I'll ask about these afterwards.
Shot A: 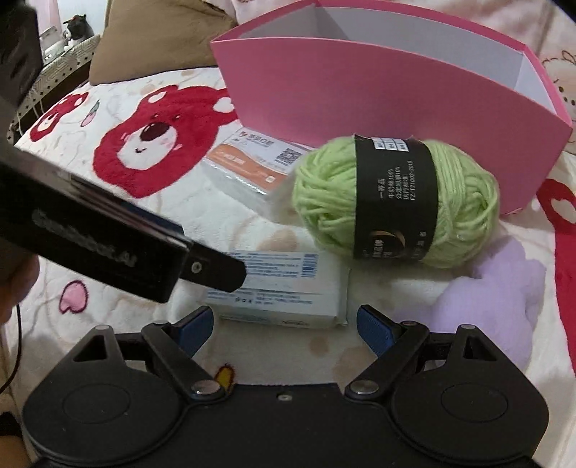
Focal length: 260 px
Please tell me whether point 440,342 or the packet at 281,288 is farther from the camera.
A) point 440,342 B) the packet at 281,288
B
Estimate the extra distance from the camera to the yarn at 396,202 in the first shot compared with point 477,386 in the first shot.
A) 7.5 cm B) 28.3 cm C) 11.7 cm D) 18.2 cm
A
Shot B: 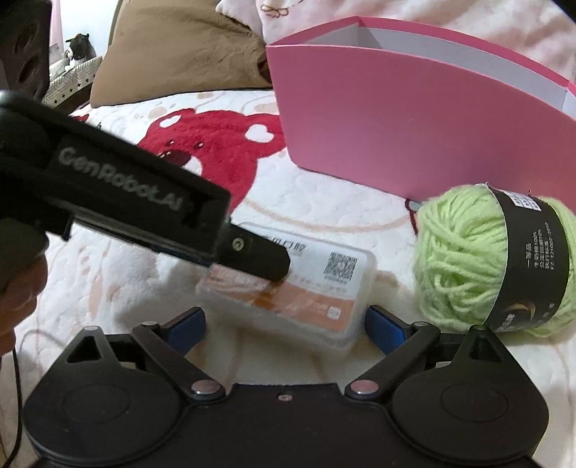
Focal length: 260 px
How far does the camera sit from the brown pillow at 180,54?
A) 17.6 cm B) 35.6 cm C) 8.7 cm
B
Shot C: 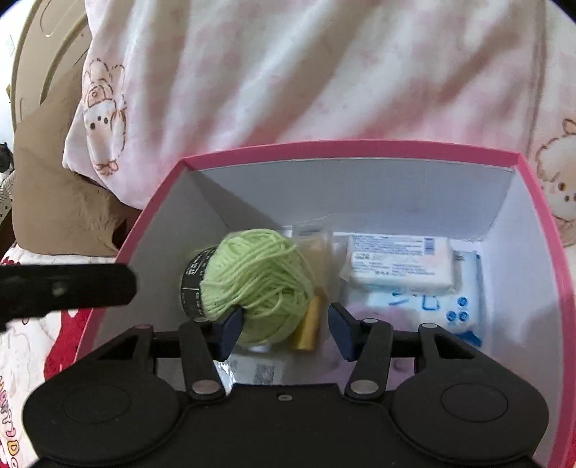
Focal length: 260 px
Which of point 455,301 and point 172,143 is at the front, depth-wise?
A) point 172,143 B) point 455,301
B
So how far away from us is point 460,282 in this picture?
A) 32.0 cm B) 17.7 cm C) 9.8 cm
B
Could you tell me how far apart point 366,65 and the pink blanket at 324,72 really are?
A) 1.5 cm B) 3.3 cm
B
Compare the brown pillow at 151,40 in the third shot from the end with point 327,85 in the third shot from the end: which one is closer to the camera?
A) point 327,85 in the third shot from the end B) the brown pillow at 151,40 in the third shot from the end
A
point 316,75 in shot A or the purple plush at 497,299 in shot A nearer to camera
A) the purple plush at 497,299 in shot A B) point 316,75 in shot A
A
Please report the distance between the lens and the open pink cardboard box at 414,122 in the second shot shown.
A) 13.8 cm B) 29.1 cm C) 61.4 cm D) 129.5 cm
A
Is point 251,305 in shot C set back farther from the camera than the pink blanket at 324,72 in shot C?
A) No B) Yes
A
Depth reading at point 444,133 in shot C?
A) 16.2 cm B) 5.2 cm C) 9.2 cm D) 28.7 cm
A
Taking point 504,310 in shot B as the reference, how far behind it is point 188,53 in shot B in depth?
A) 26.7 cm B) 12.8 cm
A
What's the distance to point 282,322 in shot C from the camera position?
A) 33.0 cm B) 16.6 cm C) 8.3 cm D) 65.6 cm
B
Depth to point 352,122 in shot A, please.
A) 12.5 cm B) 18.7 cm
B
